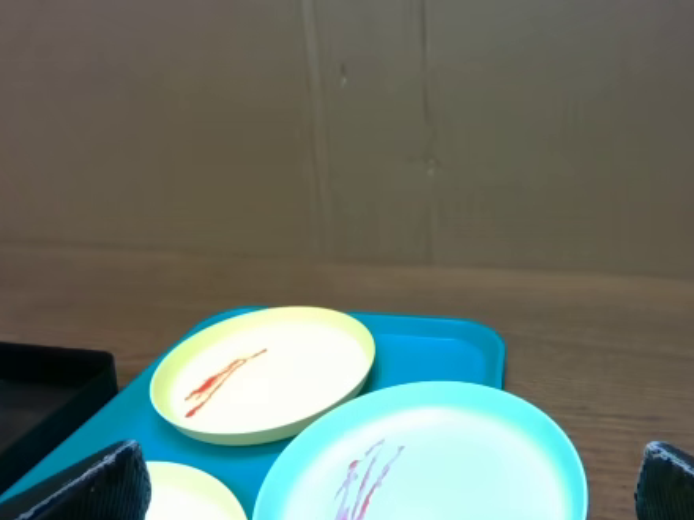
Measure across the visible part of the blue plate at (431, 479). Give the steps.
Actual span ≈ 18.9 cm
Opposite edges: (268, 474), (584, 474)
Span in pixels = 584 − 268 = 316 px
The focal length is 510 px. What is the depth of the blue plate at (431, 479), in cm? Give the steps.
Depth = focal length × actual span ÷ span in pixels = 510 × 18.9 ÷ 316 = 30.5 cm
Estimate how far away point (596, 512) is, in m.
0.299
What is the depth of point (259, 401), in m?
0.415
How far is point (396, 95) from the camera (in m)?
0.593
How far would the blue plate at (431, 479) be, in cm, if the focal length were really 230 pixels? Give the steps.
Depth = focal length × actual span ÷ span in pixels = 230 × 18.9 ÷ 316 = 13.8 cm
